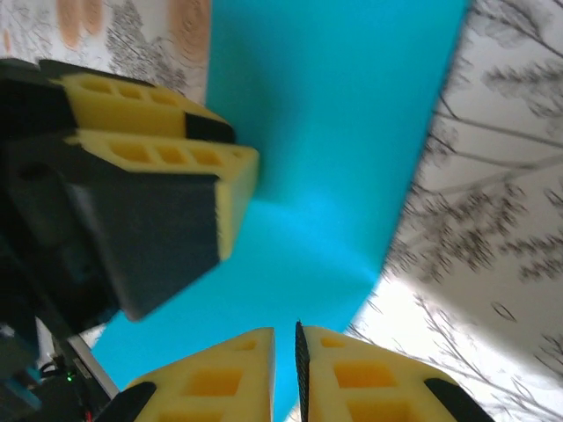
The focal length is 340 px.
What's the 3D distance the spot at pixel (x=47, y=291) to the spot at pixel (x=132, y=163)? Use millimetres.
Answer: Roughly 43 millimetres.
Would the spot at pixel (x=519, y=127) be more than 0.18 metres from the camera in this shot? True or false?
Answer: false
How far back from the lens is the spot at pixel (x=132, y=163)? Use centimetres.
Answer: Its depth is about 8.8 centimetres.
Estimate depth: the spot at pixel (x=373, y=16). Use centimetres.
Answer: Maybe 9.4 centimetres.
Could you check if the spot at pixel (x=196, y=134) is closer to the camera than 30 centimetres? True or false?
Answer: true
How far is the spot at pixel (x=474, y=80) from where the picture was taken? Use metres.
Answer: Somewhere near 0.082 metres.
